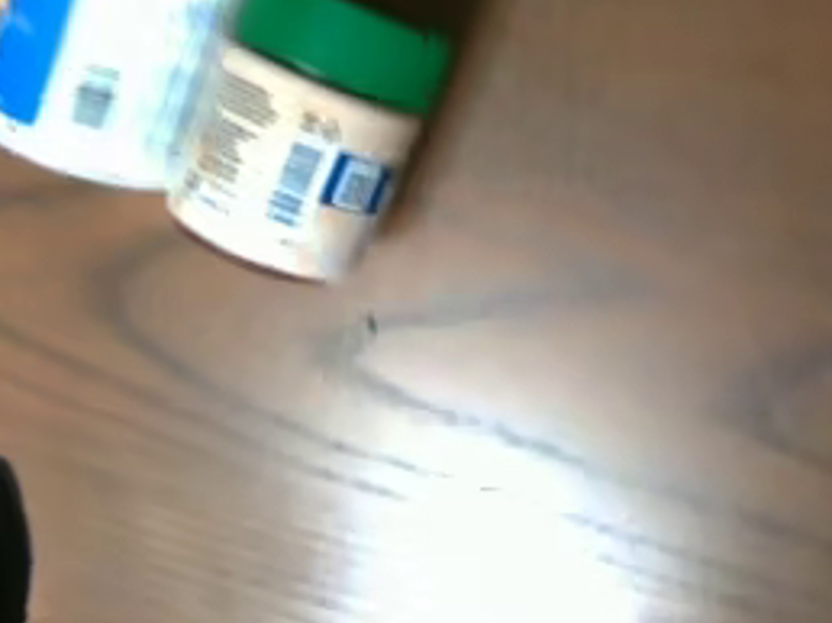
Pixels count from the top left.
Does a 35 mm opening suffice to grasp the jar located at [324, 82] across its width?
No.
